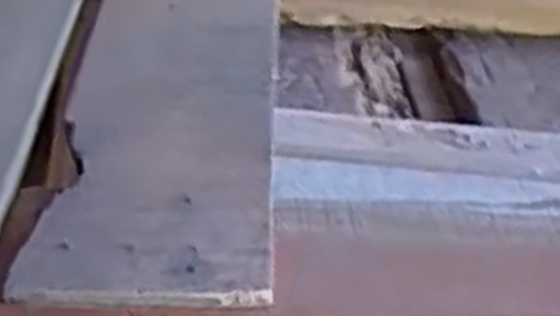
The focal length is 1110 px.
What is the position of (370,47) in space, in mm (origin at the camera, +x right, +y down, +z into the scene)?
(71, -89, 906)

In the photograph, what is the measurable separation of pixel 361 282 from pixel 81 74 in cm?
25.3

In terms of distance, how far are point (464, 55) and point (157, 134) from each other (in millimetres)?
350

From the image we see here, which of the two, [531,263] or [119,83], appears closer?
[531,263]

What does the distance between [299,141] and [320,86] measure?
163mm

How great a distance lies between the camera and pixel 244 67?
2.319 ft

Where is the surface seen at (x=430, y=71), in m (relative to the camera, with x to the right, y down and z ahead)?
(0.117, -0.068, 0.895)

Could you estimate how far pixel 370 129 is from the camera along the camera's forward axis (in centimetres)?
72.0

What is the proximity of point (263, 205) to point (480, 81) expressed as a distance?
337mm

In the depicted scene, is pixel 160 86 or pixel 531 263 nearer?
pixel 531 263

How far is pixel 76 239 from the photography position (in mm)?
548

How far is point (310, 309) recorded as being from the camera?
52.2 cm

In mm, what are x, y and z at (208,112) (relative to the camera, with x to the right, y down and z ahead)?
(-43, -27, 660)

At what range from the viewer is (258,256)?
544mm

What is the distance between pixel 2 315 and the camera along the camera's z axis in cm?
51.9

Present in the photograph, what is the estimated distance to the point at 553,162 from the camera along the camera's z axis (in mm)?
707

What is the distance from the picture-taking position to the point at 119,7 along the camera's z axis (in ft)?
2.585

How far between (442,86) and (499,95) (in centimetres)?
4.9

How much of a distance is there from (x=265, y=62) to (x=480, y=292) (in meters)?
0.240

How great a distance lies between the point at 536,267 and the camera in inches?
22.39
